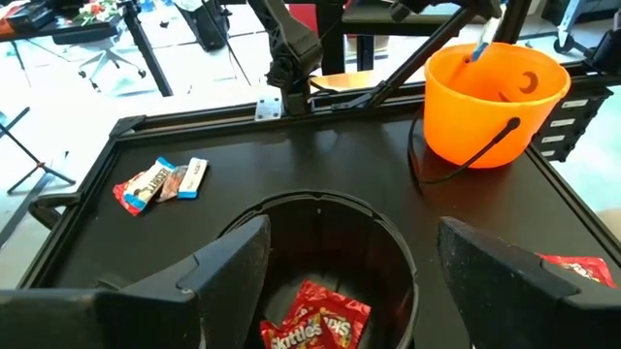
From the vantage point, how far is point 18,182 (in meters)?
1.86

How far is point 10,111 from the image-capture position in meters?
2.46

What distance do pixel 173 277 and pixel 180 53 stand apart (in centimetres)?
329.1

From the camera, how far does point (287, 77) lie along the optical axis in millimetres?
537

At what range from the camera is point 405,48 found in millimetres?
2620

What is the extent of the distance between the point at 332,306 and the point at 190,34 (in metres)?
3.36

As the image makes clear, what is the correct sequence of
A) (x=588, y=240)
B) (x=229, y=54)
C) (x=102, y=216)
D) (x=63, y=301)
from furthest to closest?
(x=229, y=54)
(x=102, y=216)
(x=588, y=240)
(x=63, y=301)

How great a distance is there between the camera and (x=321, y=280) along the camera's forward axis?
14.64 inches

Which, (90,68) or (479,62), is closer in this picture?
(479,62)

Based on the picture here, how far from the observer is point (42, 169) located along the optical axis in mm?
1940

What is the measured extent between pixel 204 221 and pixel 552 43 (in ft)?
9.65

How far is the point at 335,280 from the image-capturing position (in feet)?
1.21

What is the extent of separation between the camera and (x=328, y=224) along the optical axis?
324 millimetres

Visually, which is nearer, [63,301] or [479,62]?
[63,301]

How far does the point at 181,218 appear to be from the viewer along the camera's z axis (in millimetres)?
473

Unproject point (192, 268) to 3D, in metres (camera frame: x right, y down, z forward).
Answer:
(-0.026, 0.020, 0.068)

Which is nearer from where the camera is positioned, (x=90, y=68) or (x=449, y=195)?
(x=449, y=195)

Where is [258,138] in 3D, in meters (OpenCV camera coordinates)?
(-0.102, -0.073, 0.588)

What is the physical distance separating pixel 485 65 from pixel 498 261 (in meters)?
0.52

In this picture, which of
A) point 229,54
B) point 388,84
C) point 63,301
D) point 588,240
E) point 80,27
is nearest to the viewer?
point 63,301

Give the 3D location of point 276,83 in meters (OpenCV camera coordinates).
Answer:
(-0.067, -0.167, 0.561)

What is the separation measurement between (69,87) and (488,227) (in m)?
3.38
